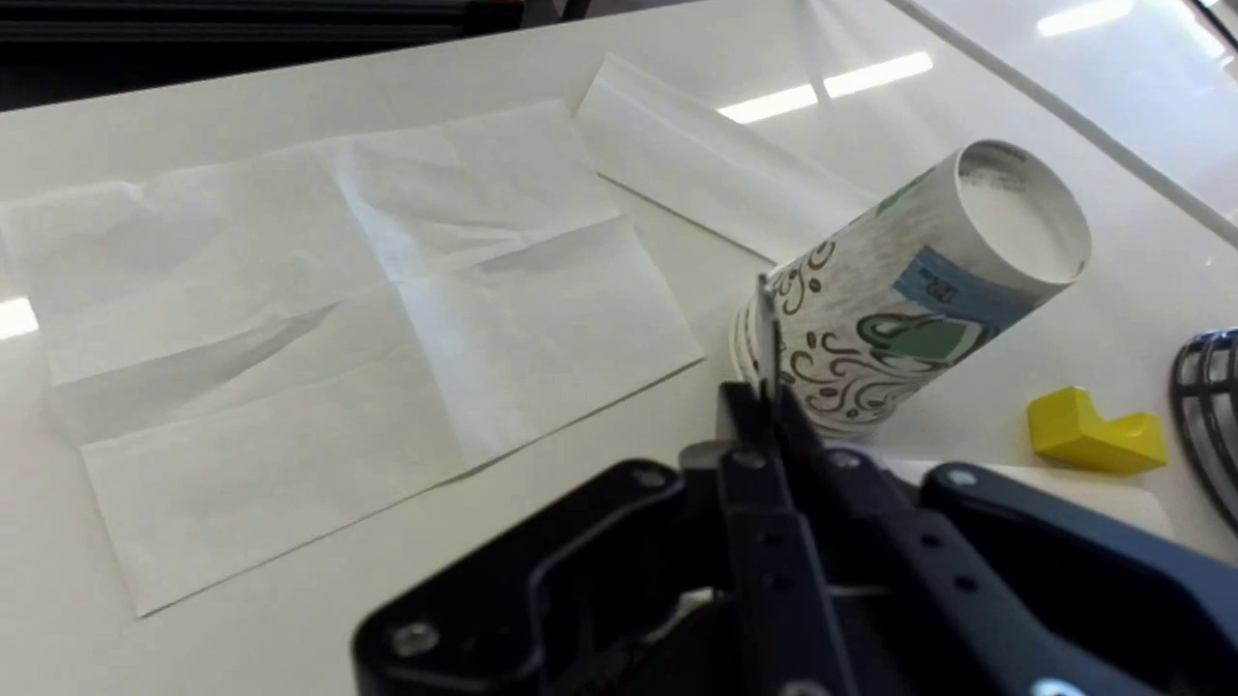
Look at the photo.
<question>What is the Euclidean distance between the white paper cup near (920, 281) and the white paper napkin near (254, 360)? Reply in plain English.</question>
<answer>Around 0.240m.</answer>
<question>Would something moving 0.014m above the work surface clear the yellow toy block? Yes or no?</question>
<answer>no</answer>
